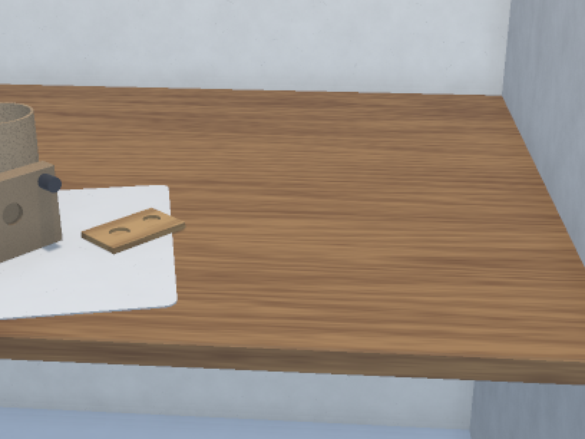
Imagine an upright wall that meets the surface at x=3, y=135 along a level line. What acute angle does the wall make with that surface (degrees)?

about 0°

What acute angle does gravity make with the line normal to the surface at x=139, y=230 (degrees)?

about 2°

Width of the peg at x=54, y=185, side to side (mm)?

about 18 millimeters

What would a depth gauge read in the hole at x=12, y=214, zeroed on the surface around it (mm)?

about 7 millimeters

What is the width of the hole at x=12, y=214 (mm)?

about 25 millimeters

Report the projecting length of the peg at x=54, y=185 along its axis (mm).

about 20 millimeters

